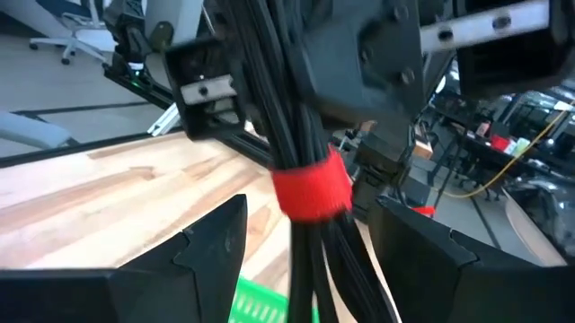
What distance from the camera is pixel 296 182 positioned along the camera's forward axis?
2.90 inches

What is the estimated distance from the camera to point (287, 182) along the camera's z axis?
7.5 centimetres

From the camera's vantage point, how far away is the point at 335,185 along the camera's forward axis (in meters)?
0.075

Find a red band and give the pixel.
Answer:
(309, 194)

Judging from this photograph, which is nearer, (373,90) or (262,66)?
(262,66)

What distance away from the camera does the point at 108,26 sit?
0.612m

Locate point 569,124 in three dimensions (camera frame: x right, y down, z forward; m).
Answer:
(3.035, -0.376, 3.092)

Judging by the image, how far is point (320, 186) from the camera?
0.241 ft

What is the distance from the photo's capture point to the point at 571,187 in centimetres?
31.2

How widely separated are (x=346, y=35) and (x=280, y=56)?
0.030 m

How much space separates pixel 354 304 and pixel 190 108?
0.138 m

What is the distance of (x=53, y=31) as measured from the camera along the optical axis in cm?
282.4

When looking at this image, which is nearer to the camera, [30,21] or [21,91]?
[21,91]

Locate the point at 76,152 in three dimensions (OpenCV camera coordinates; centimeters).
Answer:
(-28.2, -0.9, 38.9)

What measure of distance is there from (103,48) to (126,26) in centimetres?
299.0

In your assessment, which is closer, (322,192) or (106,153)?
(322,192)

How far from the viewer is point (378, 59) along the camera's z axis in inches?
4.51

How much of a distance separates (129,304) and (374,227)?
84mm
